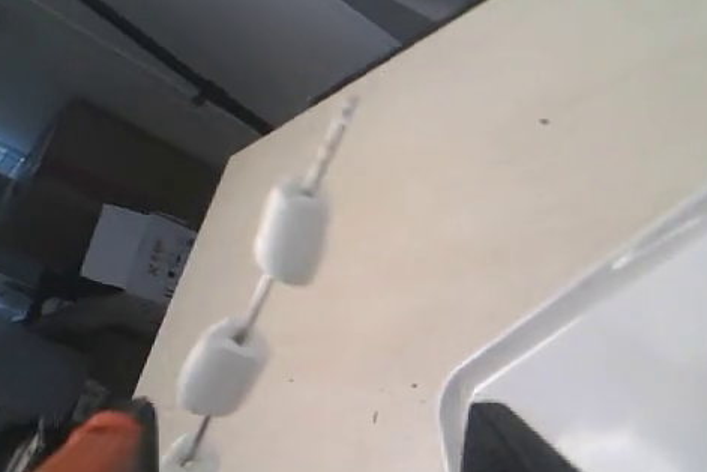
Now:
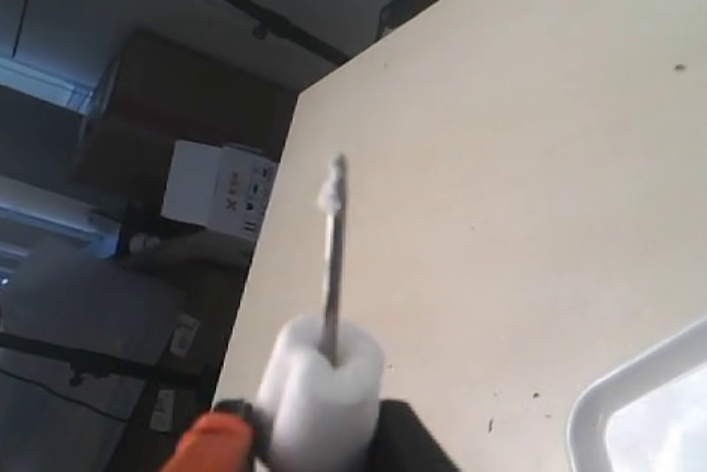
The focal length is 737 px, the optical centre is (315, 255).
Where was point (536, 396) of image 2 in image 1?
[414, 386]
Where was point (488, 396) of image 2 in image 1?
[375, 392]
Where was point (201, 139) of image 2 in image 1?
[130, 208]
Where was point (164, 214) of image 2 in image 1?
[83, 273]
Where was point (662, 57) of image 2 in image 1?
[533, 115]
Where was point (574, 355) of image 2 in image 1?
[447, 348]
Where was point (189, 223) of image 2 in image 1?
[108, 284]
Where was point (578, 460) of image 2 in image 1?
[444, 429]
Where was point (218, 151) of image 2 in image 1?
[145, 219]
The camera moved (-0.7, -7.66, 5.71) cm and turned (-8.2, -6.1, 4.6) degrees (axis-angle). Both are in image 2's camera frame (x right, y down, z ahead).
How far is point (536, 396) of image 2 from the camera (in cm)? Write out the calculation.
Same point in image 1: (414, 386)
Lens distortion: small
Without the rotation = (414, 386) rotated by (8.2, 6.1, -4.6) degrees = (499, 269)
Disparity in y = 269 - 396 = -127 px
Pixels from centre = 269 - 255 = 14 px
Depth = (focal length * move down - pixels from centre * move ahead) / disparity = (737 * (-7.66) - 14 * 5.71) / (-127) = (-5645.42 - 79.94) / (-127) = -5725.36 / (-127) = 45.1 cm
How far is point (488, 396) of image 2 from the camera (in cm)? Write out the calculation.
Same point in image 1: (375, 392)
Lens distortion: small
Without the rotation = (375, 392) rotated by (8.2, 6.1, -4.6) degrees = (460, 278)
Disparity in y = 278 - 396 = -118 px
Pixels from centre = 278 - 255 = 23 px
Depth = (focal length * move down - pixels from centre * move ahead) / disparity = (737 * (-7.66) - 23 * 5.71) / (-118) = (-5645.42 - 131.33) / (-118) = -5776.75 / (-118) = 49.0 cm
